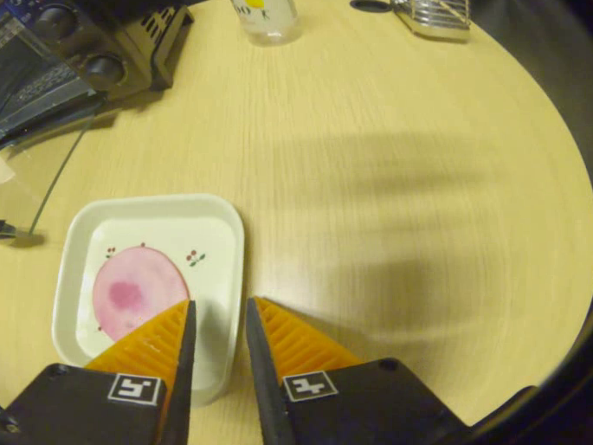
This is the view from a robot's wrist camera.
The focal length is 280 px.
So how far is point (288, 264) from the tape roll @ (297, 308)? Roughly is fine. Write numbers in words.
Tape roll not visible
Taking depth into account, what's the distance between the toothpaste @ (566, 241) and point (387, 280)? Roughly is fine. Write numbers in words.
No toothpaste visible
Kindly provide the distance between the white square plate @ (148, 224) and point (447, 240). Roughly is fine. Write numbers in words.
Twenty centimetres
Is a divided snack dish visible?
No
